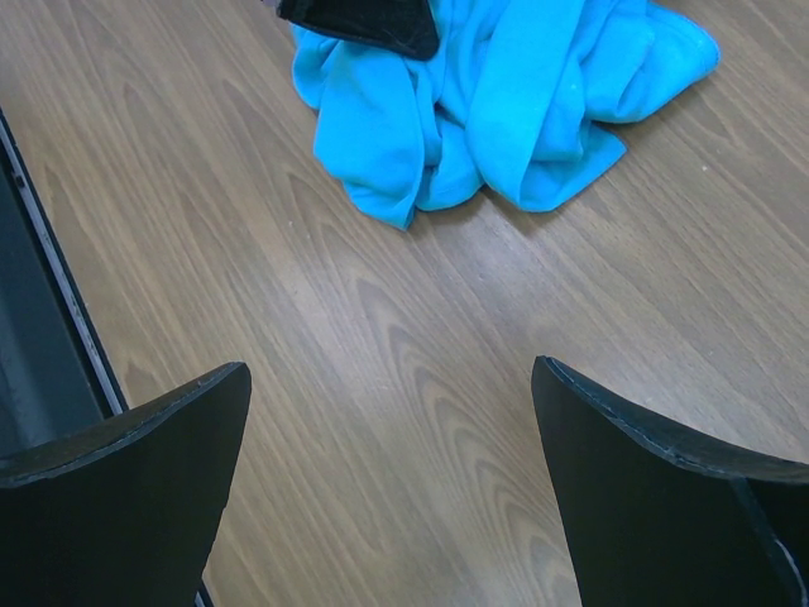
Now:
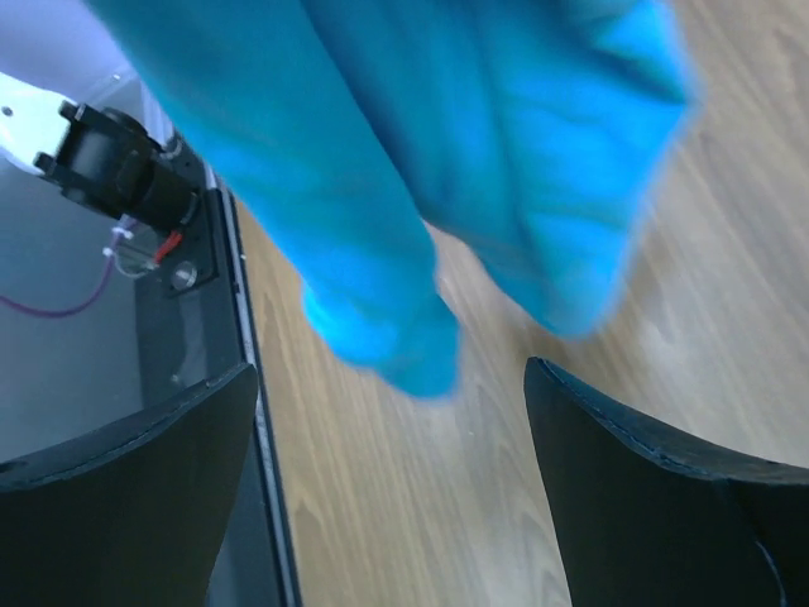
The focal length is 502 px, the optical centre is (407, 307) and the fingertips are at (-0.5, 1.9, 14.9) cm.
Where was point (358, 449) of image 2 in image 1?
[178, 284]
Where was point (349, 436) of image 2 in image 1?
[166, 276]
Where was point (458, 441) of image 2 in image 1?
[277, 234]
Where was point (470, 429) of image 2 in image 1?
[289, 219]
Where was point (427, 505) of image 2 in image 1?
[262, 311]
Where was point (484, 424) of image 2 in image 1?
[302, 208]
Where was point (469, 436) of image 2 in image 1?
[289, 226]
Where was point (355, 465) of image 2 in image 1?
[179, 301]
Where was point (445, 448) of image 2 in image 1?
[265, 242]
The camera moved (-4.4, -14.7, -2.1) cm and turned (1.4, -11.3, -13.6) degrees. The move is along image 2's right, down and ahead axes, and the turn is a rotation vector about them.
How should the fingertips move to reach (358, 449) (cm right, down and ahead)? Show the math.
Same point in image 1: (178, 284)
Lens distortion: small
With the camera's turn undone = (178, 284) rotated by (-1.4, 11.3, 13.6) degrees = (298, 259)
Shift in y = 259 - 449 = -190 px
Pixels from centre = 259 - 307 = -48 px
Depth = (focal length · move down - pixels from centre · move ahead) / shift = (502 · (-14.7) - (-48) · (-2.1)) / (-190) = (-7379.4 - 100.8) / (-190) = -7480.2 / (-190) = 39.4 cm
Right of the camera = (x - centre x) · depth / focal length = (358 - 407) · 39.4 / 502 = -3.8 cm
Down from the camera = (y - centre y) · depth / focal length = (449 - 307) · 39.4 / 502 = 11.1 cm
Offset = (right, down, depth) - fingertips = (-3.8, 11.1, 39.4) - (-0.5, 1.9, 14.9) = (-3.3, 9.2, 24.5) cm
Is that point where the fingertips would close? no
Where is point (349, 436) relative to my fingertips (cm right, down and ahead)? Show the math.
Same point in image 1: (166, 276)
Lens distortion: small
With the camera's turn undone = (166, 276) rotated by (-1.4, 11.3, 13.6) degrees = (290, 249)
Shift in y = 249 - 436 = -187 px
Pixels from centre = 249 - 307 = -58 px
Depth = (focal length · move down - pixels from centre · move ahead) / shift = (502 · (-14.7) - (-58) · (-2.1)) / (-187) = (-7379.4 - 121.8) / (-187) = -7501.2 / (-187) = 40.1 cm
Right of the camera = (x - centre x) · depth / focal length = (349 - 407) · 40.1 / 502 = -4.6 cm
Down from the camera = (y - centre y) · depth / focal length = (436 - 307) · 40.1 / 502 = 10.3 cm
Offset = (right, down, depth) - fingertips = (-4.6, 10.3, 40.1) - (-0.5, 1.9, 14.9) = (-4.1, 8.4, 25.2) cm
Is that point where the fingertips would close? no
